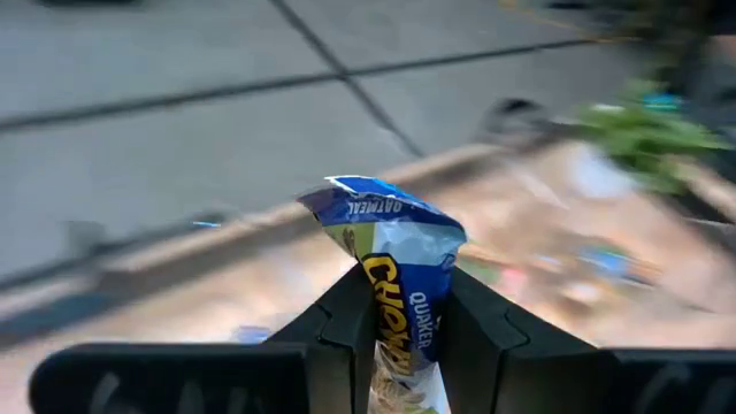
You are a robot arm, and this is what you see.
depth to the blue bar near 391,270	76 millimetres
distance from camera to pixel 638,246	511 millimetres
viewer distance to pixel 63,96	1483 millimetres
